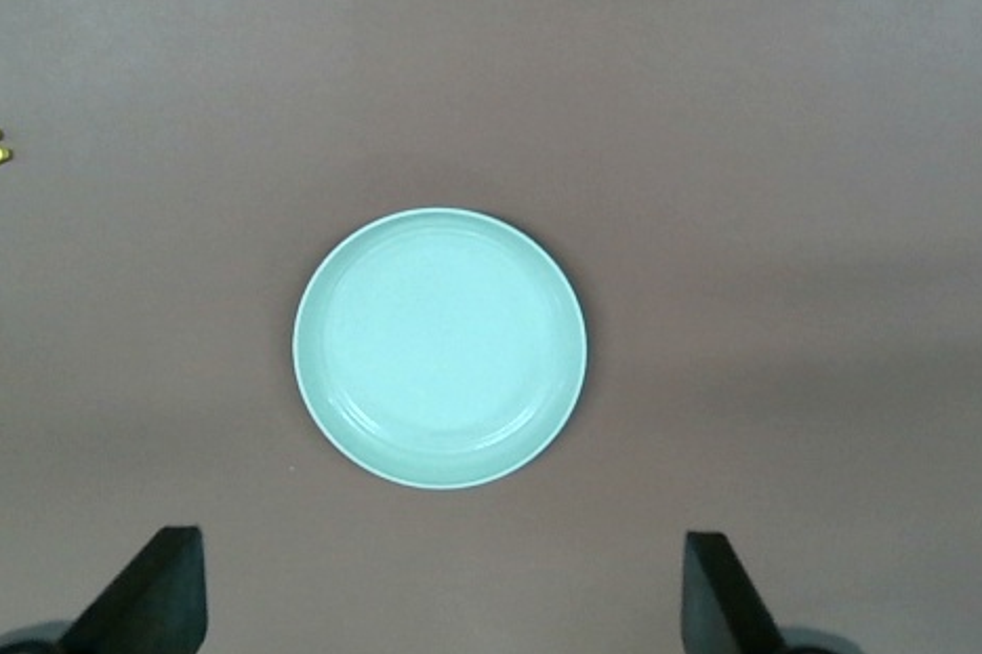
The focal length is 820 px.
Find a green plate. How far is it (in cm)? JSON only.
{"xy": [440, 352], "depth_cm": 57.3}
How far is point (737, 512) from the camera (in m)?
0.601
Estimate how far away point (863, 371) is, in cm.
58.0
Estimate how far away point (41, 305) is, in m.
0.574
